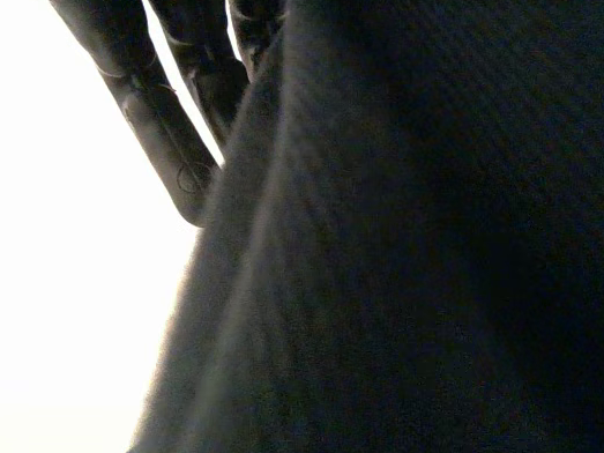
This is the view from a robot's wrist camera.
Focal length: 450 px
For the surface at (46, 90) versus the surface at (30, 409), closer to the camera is the surface at (30, 409).
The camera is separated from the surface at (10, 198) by 56.7 centimetres.
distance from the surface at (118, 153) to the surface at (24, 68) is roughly 17.4 centimetres
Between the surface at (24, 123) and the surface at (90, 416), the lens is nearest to the surface at (90, 416).
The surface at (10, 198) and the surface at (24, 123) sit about 10.8 centimetres from each other.
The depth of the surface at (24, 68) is 63.2 centimetres.
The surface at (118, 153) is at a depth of 62.8 centimetres.
